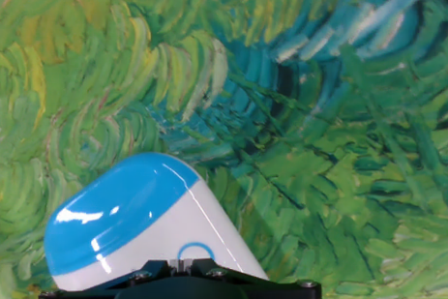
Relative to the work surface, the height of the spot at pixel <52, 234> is 23 millimeters.
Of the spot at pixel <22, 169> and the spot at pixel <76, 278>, the spot at pixel <22, 169> is lower.
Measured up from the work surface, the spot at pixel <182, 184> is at 20 millimeters.
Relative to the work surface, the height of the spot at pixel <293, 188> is 0 millimeters.
